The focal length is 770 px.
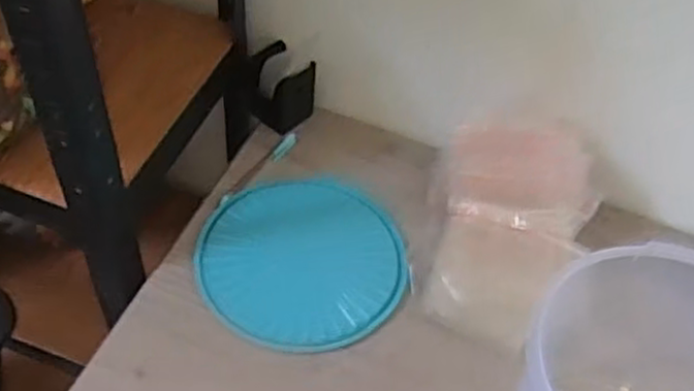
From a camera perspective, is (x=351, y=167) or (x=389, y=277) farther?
(x=351, y=167)

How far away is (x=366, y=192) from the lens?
33.19 inches

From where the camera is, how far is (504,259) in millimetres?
758

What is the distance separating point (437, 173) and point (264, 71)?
23.0 centimetres

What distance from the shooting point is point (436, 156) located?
2.841 feet

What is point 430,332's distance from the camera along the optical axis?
729mm

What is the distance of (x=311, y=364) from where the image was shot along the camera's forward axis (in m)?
0.726

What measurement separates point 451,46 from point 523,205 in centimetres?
18.8

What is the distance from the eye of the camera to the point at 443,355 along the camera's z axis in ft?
2.346

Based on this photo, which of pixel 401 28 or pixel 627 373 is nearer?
pixel 627 373

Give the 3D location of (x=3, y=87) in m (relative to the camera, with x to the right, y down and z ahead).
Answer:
(-0.308, -0.097, 0.684)

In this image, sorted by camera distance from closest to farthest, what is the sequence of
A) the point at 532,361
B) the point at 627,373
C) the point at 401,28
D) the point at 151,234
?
1. the point at 532,361
2. the point at 627,373
3. the point at 401,28
4. the point at 151,234

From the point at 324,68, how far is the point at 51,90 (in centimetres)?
36.2

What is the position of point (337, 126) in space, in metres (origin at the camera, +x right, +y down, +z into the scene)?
(-0.012, -0.081, 0.907)

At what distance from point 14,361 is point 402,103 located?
2.172ft

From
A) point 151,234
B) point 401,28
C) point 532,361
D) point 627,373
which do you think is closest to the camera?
point 532,361

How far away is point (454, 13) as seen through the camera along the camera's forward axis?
81.2cm

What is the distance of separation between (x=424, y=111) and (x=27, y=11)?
463 mm

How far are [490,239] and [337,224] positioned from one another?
162 millimetres

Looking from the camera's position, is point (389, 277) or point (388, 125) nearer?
point (389, 277)

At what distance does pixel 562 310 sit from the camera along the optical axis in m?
0.736

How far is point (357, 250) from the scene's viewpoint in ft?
2.620

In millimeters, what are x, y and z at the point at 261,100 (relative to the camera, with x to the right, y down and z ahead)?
(-99, -111, 897)
